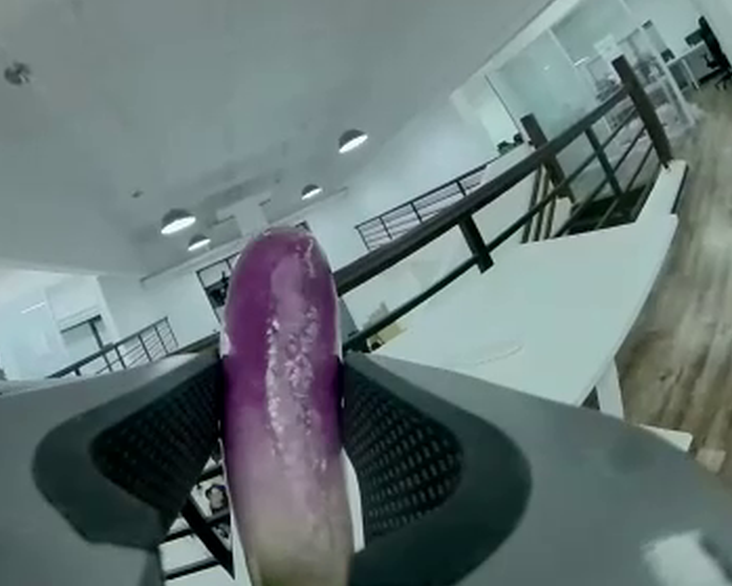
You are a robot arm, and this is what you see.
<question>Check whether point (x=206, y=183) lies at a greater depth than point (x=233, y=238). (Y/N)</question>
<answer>N.</answer>
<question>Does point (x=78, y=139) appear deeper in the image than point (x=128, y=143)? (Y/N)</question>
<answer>N.</answer>
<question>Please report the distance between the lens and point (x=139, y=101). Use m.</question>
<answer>Roughly 2.59 m.</answer>
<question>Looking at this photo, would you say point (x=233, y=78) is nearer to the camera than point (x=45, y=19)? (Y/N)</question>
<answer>N.</answer>
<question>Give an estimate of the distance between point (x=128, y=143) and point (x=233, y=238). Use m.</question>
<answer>Around 3.55 m.</answer>
